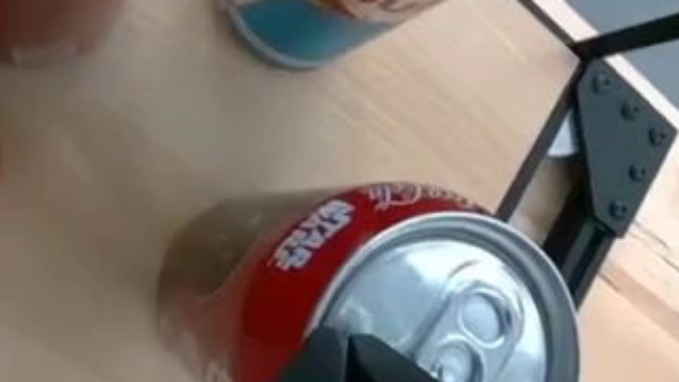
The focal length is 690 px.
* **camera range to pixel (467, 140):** 26.3 centimeters.
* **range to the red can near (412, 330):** 11.7 centimeters.
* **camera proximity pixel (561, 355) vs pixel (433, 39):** Pixel (561, 355).
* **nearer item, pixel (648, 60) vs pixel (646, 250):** Pixel (646, 250).
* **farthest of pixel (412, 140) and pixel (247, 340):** Pixel (412, 140).
